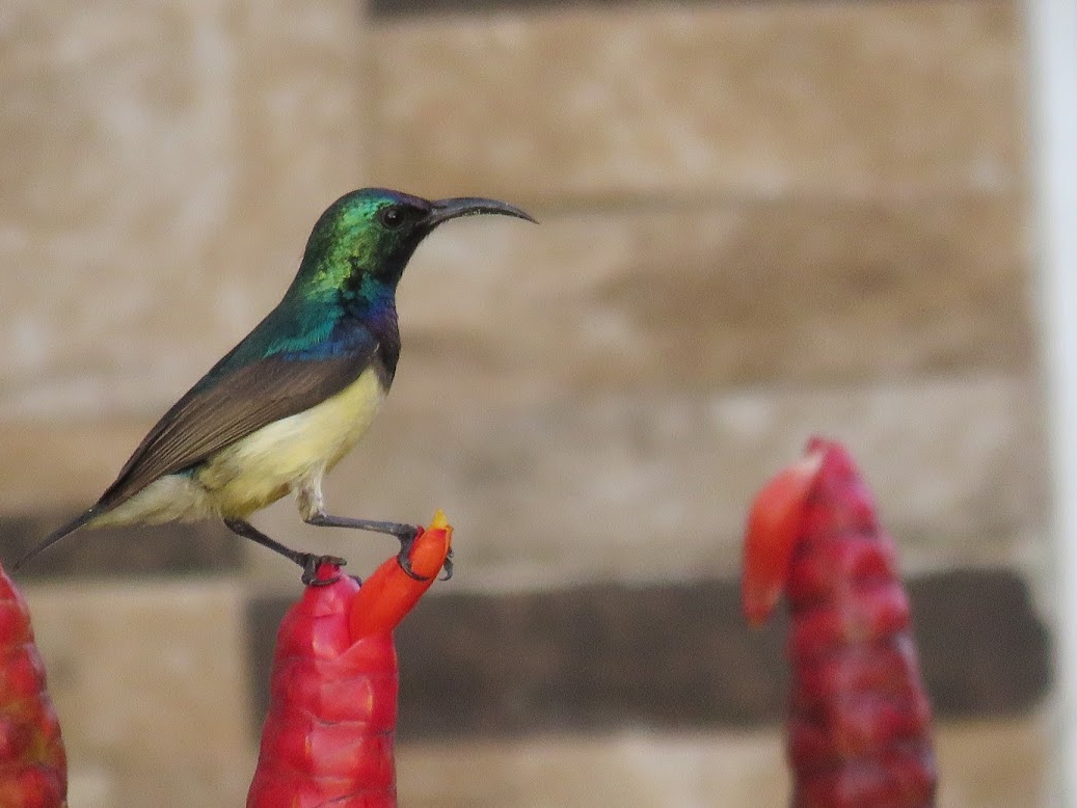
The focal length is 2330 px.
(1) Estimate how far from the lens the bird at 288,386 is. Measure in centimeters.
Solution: about 38.7 centimeters
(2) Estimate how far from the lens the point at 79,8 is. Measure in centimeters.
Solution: about 74.0 centimeters
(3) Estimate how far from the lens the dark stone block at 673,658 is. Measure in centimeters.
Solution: about 74.0 centimeters
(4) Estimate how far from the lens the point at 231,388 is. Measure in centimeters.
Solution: about 38.5 centimeters
